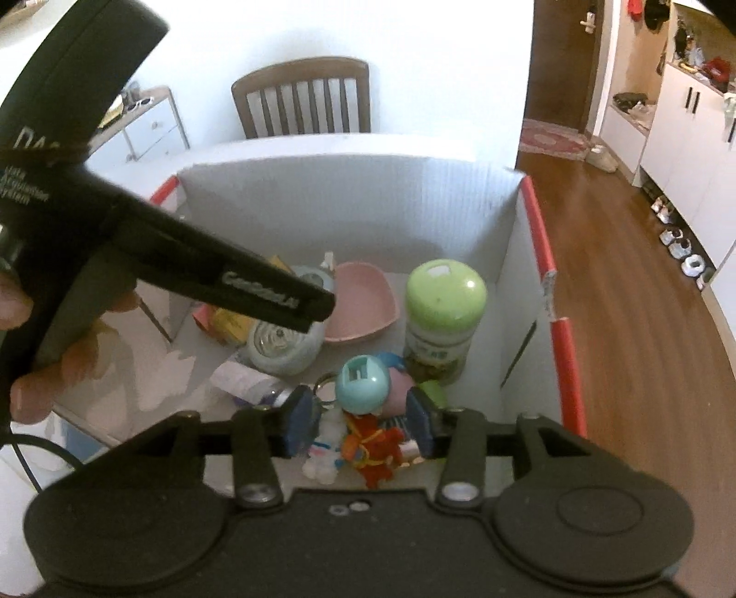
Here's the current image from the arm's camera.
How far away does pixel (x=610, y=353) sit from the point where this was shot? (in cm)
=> Pixel (x=610, y=353) sits about 102.2cm away.
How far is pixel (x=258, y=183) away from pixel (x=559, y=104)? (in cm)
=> Looks like 288.7cm.
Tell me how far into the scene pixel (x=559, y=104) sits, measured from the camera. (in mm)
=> The camera is 2006mm from pixel (x=559, y=104).
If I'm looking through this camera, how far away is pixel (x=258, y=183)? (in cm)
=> Approximately 24.8cm.
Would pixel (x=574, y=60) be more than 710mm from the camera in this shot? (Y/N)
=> Y
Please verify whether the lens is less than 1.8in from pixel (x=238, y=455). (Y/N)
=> N
